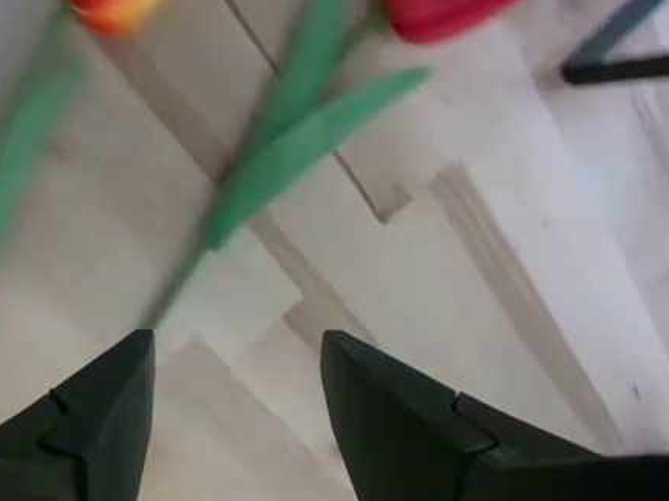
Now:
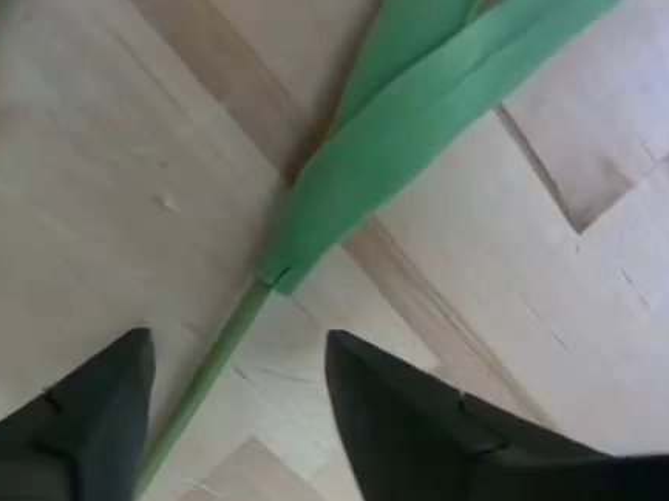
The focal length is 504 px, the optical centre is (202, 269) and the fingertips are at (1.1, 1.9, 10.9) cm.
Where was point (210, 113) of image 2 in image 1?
[177, 151]
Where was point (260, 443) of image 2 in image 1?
[200, 338]
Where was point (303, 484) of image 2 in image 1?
[229, 369]
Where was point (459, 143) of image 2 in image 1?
[312, 171]
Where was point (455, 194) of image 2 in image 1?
[310, 198]
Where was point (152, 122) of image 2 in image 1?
[147, 155]
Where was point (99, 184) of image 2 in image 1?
[117, 188]
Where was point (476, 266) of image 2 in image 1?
[323, 239]
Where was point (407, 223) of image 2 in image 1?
[283, 213]
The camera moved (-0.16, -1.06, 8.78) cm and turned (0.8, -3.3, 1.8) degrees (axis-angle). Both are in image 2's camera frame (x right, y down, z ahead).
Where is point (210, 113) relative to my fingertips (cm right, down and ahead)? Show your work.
Match in image 1: (177, 151)
Lens distortion: small
Without the rotation = (177, 151) rotated by (-0.8, 3.3, -1.8) degrees = (203, 159)
Shift in y = 159 − 113 = 46 px
Pixels from centre = 159 − 269 = -110 px
Depth = (focal length × move down − pixels from centre × move ahead) ÷ shift = (504 × (-1.06) − (-110) × 8.78) ÷ 46 = (-534.24 − (-965.8)) ÷ 46 = 431.56 ÷ 46 = 9.4 cm
Right of the camera = (x − centre x) × depth ÷ focal length = (210 − 202) × 9.4 ÷ 504 = 0.1 cm
Down from the camera = (y − centre y) × depth ÷ focal length = (113 − 269) × 9.4 ÷ 504 = -2.9 cm
From the fingertips = (right, down, depth) − fingertips = (0.1, -2.9, 9.4) − (1.1, 1.9, 10.9) = (-1.0, -4.8, -1.5) cm
Between the fingers? no
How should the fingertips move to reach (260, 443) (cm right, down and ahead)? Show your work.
Match in image 1: (200, 338)
Lens distortion: small
Without the rotation = (200, 338) rotated by (-0.8, 3.3, -1.8) degrees = (231, 345)
Shift in y = 345 − 443 = -98 px
Pixels from centre = 345 − 269 = 76 px
Depth = (focal length × move down − pixels from centre × move ahead) ÷ shift = (504 × (-1.06) − 76 × 8.78) ÷ (-98) = (-534.24 − 667.28) ÷ (-98) = -1201.52 ÷ (-98) = 12.3 cm
Right of the camera = (x − centre x) × depth ÷ focal length = (260 − 202) × 12.3 ÷ 504 = 1.4 cm
Down from the camera = (y − centre y) × depth ÷ focal length = (443 − 269) × 12.3 ÷ 504 = 4.2 cm
From the fingertips = (right, down, depth) − fingertips = (1.4, 4.2, 12.3) − (1.1, 1.9, 10.9) = (0.3, 2.3, 1.4) cm
Between the fingers? no
